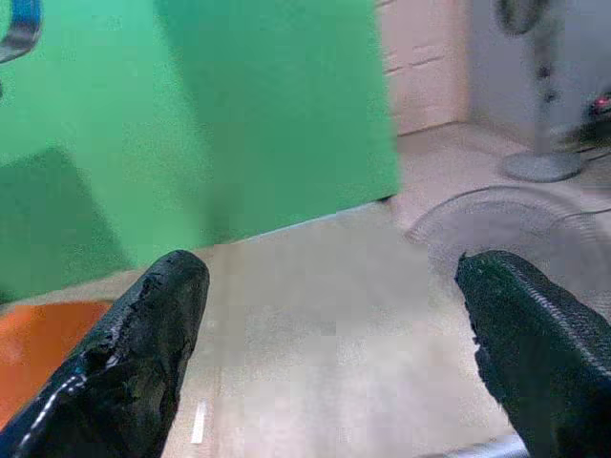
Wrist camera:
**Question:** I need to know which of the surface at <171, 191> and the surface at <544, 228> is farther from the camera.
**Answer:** surface at <544, 228>

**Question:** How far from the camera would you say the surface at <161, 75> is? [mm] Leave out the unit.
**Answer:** 431

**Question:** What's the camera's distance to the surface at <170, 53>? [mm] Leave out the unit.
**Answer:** 422

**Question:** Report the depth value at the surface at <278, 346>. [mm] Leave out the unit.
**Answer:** 343

